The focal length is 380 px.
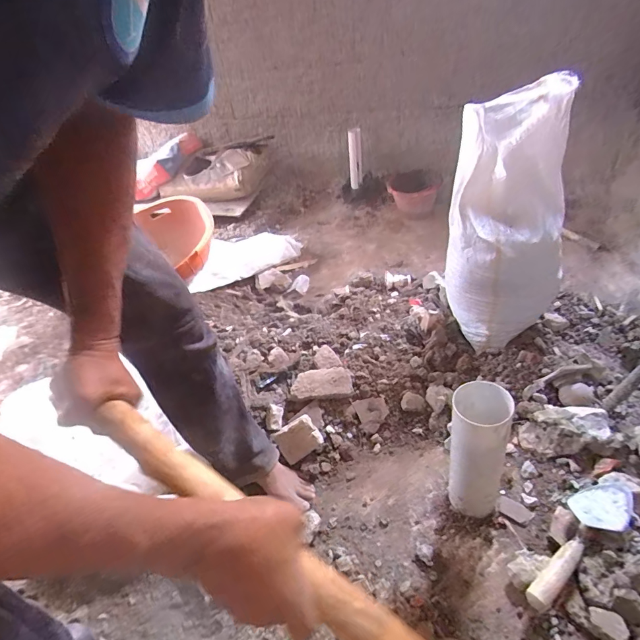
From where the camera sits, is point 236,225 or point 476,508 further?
point 236,225

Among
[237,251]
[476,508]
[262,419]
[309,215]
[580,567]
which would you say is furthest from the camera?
[309,215]

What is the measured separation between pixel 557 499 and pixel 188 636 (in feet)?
2.33

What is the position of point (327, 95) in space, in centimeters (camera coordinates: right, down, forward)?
(3.3, -97.6, 165.7)

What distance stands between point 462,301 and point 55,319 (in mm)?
1289

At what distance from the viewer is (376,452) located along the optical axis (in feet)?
2.94

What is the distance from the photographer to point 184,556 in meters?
0.27

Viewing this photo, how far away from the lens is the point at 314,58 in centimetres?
156.8

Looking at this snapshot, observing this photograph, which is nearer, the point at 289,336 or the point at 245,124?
the point at 289,336

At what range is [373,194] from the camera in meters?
1.77

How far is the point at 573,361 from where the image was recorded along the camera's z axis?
0.90m

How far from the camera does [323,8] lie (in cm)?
142.9

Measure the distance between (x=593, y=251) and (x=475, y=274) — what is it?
52.2 cm

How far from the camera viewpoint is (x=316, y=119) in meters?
1.74

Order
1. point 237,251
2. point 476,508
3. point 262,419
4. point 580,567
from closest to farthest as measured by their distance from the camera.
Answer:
1. point 580,567
2. point 476,508
3. point 262,419
4. point 237,251

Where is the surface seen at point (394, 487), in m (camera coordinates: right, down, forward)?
(0.161, 0.364, 0.828)

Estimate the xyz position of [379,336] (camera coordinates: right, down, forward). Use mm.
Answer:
(170, 48, 1097)

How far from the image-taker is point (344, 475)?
2.840ft

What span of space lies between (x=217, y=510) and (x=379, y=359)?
782 mm

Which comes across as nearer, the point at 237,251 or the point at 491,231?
the point at 491,231

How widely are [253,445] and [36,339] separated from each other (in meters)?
0.89

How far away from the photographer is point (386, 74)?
154.5 centimetres

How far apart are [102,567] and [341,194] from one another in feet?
5.99
